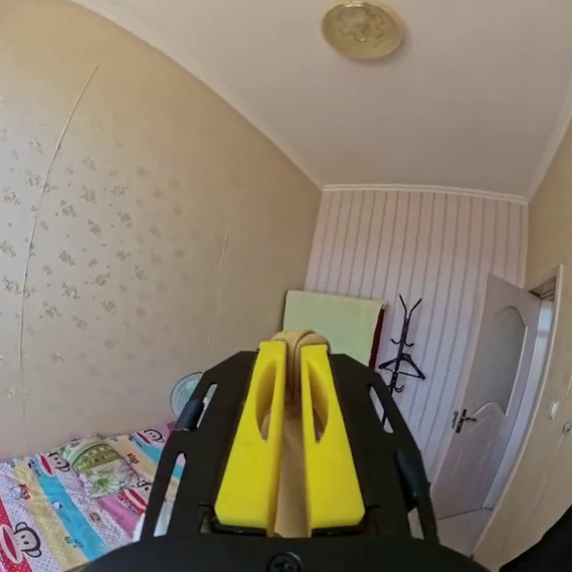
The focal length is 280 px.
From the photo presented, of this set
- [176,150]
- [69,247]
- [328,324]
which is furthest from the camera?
[328,324]

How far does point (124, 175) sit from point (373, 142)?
76.41 inches

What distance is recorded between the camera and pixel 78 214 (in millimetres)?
1383

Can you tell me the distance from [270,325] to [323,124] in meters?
1.899

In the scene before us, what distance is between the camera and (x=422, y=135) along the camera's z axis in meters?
1.978

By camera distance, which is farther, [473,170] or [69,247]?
[473,170]

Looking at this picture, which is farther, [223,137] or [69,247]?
[223,137]

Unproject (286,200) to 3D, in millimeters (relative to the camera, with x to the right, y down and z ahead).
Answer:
(-5, -877, 2886)

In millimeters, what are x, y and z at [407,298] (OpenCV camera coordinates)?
(1120, 80, 2486)

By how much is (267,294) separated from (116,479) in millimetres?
2000

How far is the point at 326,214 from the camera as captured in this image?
125.59 inches

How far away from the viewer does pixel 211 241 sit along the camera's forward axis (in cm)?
218.8

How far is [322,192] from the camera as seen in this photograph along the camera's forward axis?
10.914 feet

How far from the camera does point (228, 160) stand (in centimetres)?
226.0

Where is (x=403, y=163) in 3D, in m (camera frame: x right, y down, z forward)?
(1.048, -1.170, 2.409)

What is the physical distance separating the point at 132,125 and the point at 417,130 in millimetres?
2009

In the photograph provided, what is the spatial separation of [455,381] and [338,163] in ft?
7.692

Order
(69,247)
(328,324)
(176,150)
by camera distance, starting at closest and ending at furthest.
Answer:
(69,247) < (176,150) < (328,324)

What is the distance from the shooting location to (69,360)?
1.323 m

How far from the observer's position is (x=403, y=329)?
233.6 cm

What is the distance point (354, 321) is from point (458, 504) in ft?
6.229

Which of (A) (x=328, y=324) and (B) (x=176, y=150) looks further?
(A) (x=328, y=324)

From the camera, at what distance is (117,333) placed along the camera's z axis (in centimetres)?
158.1
